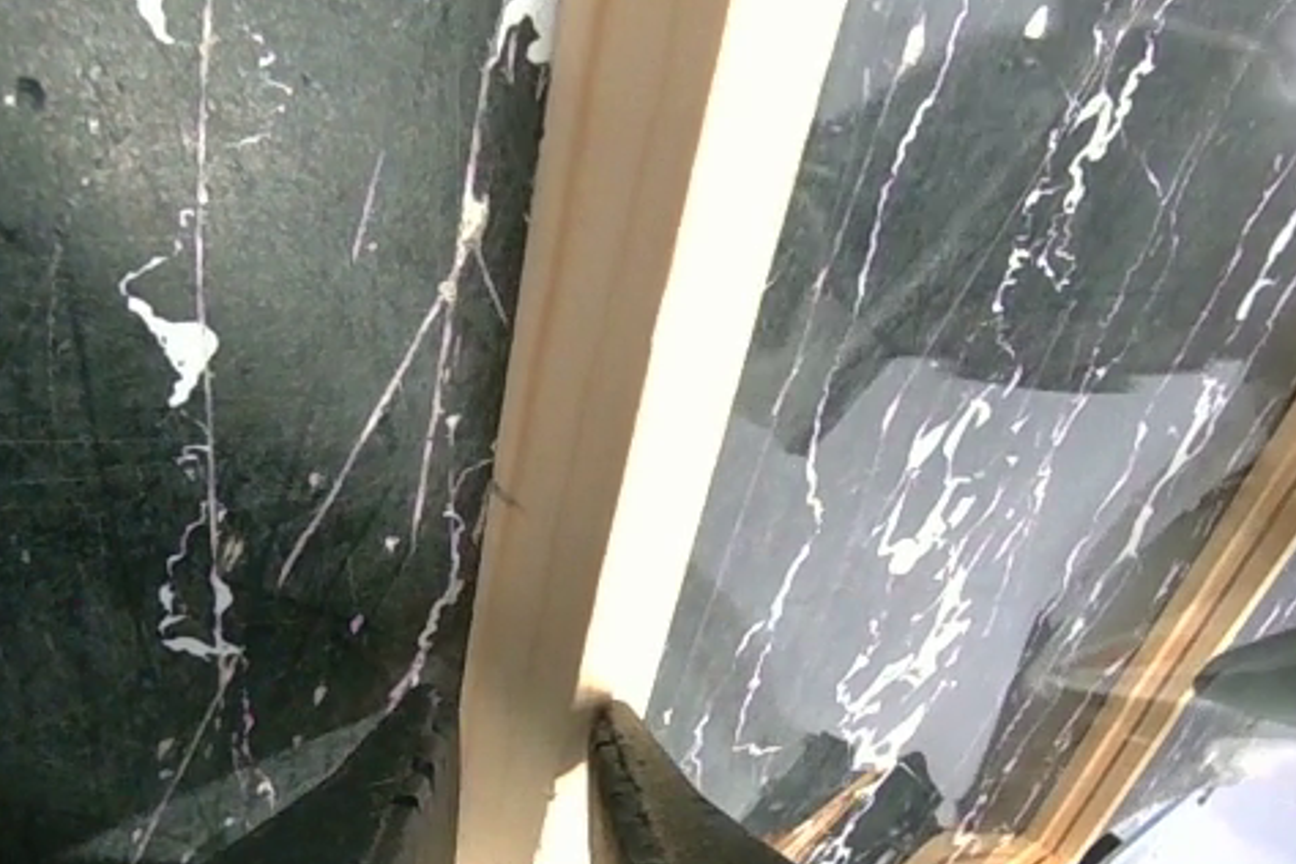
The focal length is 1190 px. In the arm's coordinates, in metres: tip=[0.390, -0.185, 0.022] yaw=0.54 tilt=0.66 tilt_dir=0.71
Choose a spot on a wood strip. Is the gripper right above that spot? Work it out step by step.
Wood strip: at (600, 310)
Spot straight below the gripper: (514, 707)
Error right in the image ≈ 0.011 m
Error up in the image ≈ 0.053 m
Image right, in the arm's axes = (cos(yaw), sin(yaw)) = (cos(0.54), sin(0.54)) = (0.858, 0.514)
Image up, in the arm's axes = (-sin(yaw), cos(yaw)) = (-0.514, 0.858)
Move = error right × image right + error up × image up = 0.011 × (0.858, 0.514) + 0.053 × (-0.514, 0.858) = (-0.018, 0.051) m
Target = tip + move = (0.390, -0.185) + (-0.018, 0.051) = (0.372, -0.134) m
Length of the move = √((-0.018)² + 0.051²) = 0.054 m
Lined up (within 0.02 m)? 0.054 ≥ 0.02, so no
